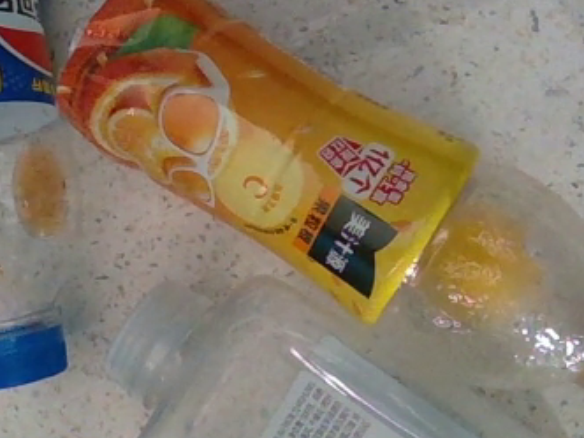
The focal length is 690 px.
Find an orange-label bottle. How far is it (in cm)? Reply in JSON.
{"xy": [328, 176], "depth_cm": 19.1}
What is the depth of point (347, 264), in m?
0.19
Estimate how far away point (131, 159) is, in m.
0.22
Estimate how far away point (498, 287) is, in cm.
17.6
